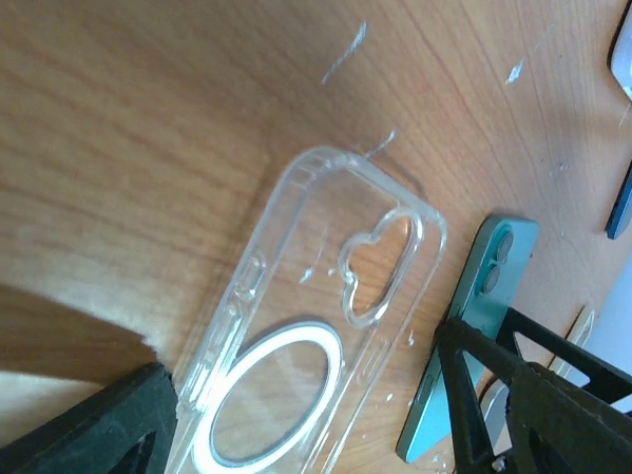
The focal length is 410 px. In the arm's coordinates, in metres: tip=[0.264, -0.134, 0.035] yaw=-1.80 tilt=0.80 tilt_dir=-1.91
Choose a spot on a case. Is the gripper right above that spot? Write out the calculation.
Case: at (299, 341)
Where the gripper would land: (260, 325)
Error right in the image ~ 0.013 m
Error up in the image ~ -0.015 m
Image right, in the arm's axes = (cos(yaw), sin(yaw)) = (cos(-1.80), sin(-1.80)) = (-0.227, -0.974)
Image up, in the arm's axes = (-sin(yaw), cos(yaw)) = (0.974, -0.227)
Move = error right * image right + error up * image up = 0.013 * (-0.227, -0.974) + (-0.015) * (0.974, -0.227) = (-0.018, -0.009) m
New position = tip + move = (0.264, -0.134) + (-0.018, -0.009) = (0.246, -0.143) m
Distance to move = sqrt((-0.018)**2 + (-0.009)**2) = 0.02012 m
Lined up (within 0.02 m)? 0.02012 >= 0.02, so no
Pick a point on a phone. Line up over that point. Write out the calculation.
Phone: at (500, 253)
Where the gripper would land: (260, 325)
Error right in the image ~ 0.139 m
Error up in the image ~ -0.034 m (as if seen from straight overhead; perspective puts the point's pixel above the landing spot)
Image right, in the arm's axes = (cos(yaw), sin(yaw)) = (cos(-1.80), sin(-1.80)) = (-0.227, -0.974)
Image up, in the arm's axes = (-sin(yaw), cos(yaw)) = (0.974, -0.227)
Move = error right * image right + error up * image up = 0.139 * (-0.227, -0.974) + (-0.034) * (0.974, -0.227) = (-0.065, -0.128) m
New position = tip + move = (0.264, -0.134) + (-0.065, -0.128) = (0.199, -0.262) m
Distance to move = sqrt((-0.065)**2 + (-0.128)**2) = 0.144 m
Lined up to begin with (within 0.02 m)? 0.144 >= 0.02, so no
